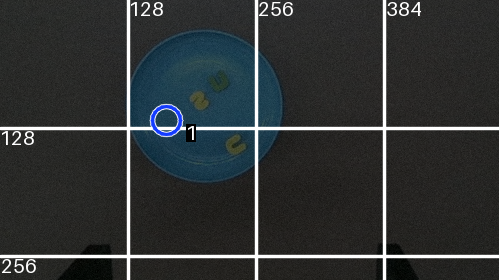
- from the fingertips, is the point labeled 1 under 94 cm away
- yes
